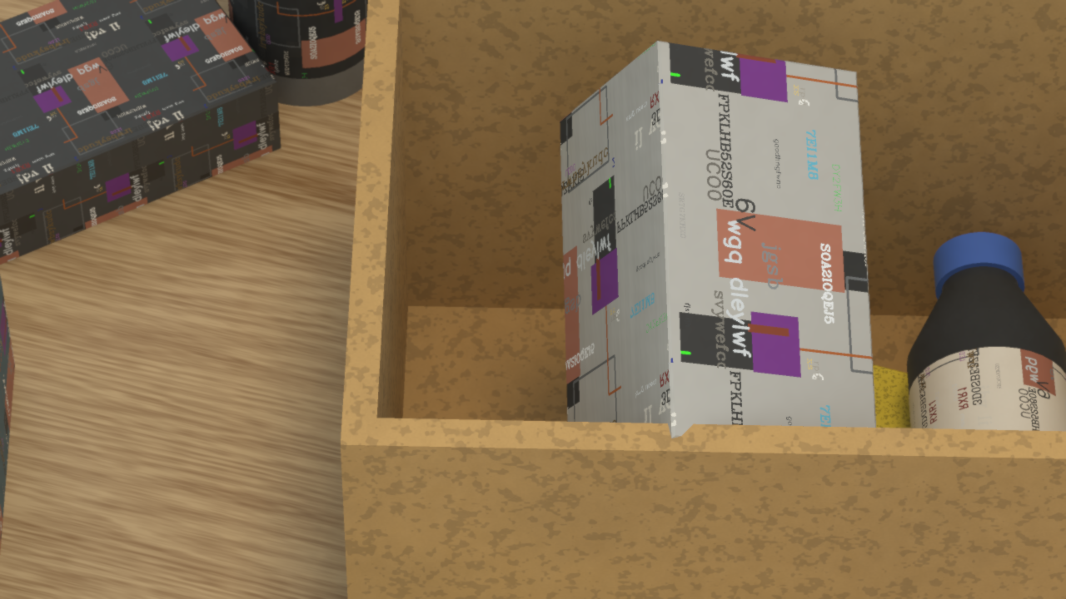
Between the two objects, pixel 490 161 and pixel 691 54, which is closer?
pixel 691 54

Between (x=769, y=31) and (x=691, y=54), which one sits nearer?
(x=691, y=54)

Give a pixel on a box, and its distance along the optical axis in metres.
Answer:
(716,245), 0.987 metres

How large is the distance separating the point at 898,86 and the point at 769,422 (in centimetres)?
18.5

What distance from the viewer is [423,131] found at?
1139 millimetres

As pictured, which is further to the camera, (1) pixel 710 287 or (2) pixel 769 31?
(2) pixel 769 31

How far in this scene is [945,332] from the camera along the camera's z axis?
1112mm

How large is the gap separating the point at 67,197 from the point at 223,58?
0.078 meters

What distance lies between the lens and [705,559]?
0.999 meters

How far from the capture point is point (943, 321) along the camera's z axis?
111.5 centimetres

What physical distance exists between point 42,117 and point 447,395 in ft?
0.589

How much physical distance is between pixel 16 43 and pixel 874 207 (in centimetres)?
32.1

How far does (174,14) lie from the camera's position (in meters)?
1.252

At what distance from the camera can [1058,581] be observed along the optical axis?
1.005m

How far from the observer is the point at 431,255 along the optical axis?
3.897 feet

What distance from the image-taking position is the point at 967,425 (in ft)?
3.563

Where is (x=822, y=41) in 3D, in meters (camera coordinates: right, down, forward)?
(0.094, -0.084, 1.103)

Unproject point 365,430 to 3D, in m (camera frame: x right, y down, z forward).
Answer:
(-0.047, 0.037, 0.962)
